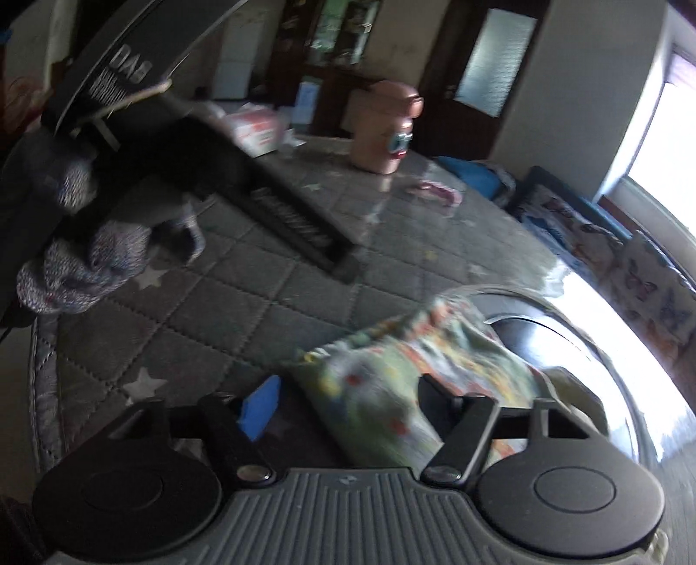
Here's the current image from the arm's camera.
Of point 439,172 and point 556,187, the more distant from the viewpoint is point 556,187.
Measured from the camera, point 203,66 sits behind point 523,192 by 63.0 in.
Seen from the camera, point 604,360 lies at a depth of 11.9 in.
